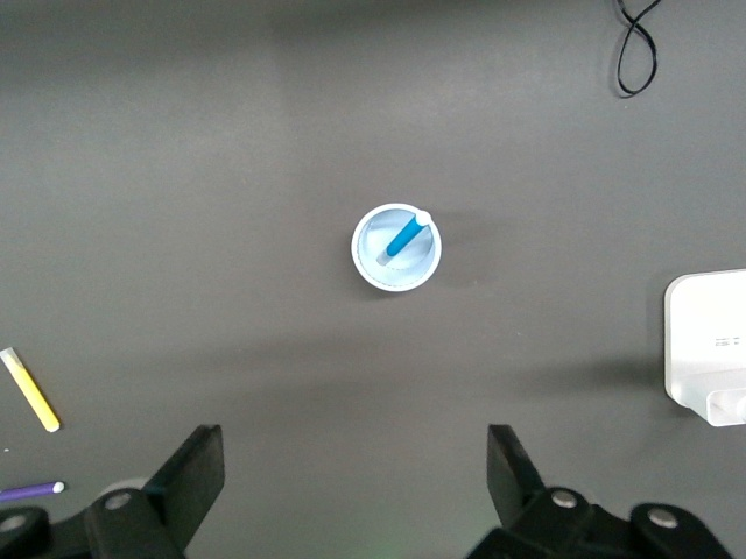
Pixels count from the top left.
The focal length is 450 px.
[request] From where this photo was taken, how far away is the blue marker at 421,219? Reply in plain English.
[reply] The blue marker at 421,219 sits 43.4 cm from the camera.
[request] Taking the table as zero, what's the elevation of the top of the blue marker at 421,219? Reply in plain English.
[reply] Measured up from the table, the highest point of the blue marker at 421,219 is at 11.7 cm.
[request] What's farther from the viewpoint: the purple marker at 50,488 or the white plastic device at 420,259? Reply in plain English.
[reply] Between the purple marker at 50,488 and the white plastic device at 420,259, the one lying at greater depth is the purple marker.
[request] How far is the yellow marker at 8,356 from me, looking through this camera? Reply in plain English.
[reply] The camera's distance to the yellow marker at 8,356 comes out to 62.1 cm.
